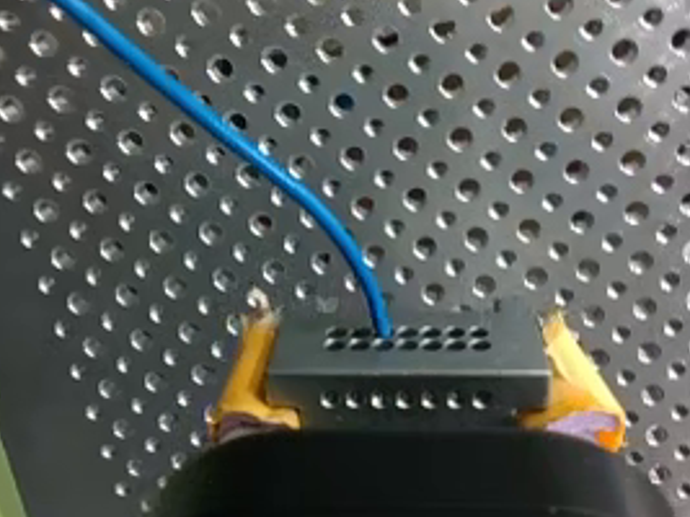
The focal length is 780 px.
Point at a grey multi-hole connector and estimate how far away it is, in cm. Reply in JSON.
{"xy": [453, 376], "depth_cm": 11.0}
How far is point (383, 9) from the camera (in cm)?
26.9
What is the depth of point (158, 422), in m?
0.33
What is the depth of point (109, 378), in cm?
32.6
